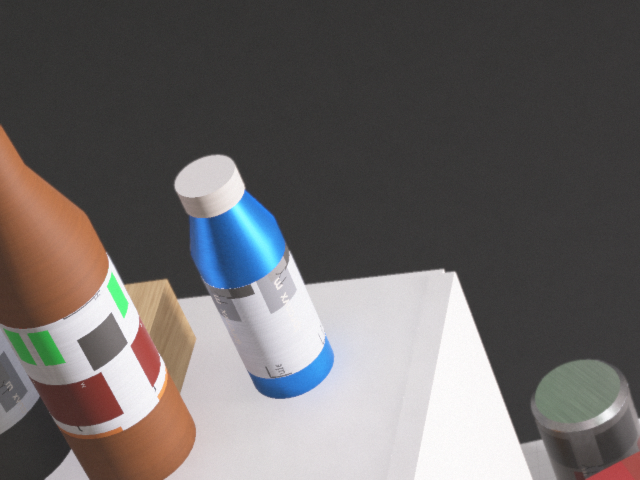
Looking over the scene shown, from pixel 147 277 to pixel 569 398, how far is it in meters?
1.707

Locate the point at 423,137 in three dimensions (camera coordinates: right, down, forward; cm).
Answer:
(16.2, -16.0, 295.7)

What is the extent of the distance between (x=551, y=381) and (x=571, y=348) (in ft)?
4.046

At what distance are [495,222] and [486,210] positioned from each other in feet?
0.112

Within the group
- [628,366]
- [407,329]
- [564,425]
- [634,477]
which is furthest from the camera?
[628,366]

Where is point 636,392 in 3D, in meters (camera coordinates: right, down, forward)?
(0.402, 0.193, 2.403)

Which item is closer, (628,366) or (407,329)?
(407,329)

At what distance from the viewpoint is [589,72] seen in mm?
2946

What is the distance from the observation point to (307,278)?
278.7 centimetres

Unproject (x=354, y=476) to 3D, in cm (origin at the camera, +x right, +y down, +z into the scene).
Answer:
(1.6, 11.1, 89.0)

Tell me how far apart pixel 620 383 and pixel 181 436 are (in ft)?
1.386

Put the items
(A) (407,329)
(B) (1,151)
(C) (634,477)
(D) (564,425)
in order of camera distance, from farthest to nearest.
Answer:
(D) (564,425) > (C) (634,477) > (A) (407,329) > (B) (1,151)

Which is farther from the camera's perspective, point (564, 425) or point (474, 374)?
point (564, 425)

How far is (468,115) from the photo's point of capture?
2963mm

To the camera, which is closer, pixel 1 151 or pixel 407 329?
pixel 1 151

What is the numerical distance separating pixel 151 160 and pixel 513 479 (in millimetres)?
2165

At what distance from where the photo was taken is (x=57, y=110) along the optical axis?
11.050ft

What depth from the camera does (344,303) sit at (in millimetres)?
987

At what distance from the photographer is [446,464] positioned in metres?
0.925

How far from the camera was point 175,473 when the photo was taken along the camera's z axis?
36.66 inches

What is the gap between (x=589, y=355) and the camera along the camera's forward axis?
8.134ft

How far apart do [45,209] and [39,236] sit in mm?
13

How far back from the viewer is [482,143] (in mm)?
2897
